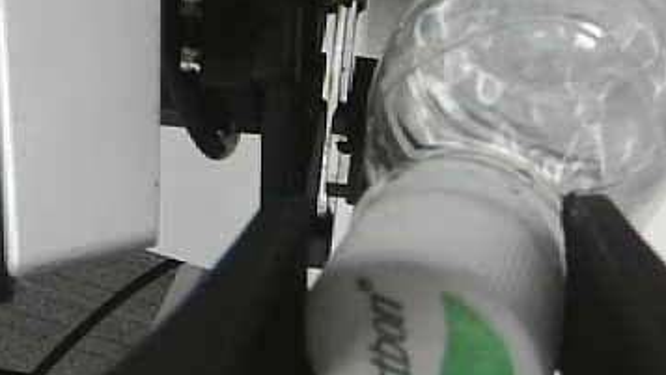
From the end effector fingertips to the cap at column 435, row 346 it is 1.4 cm.
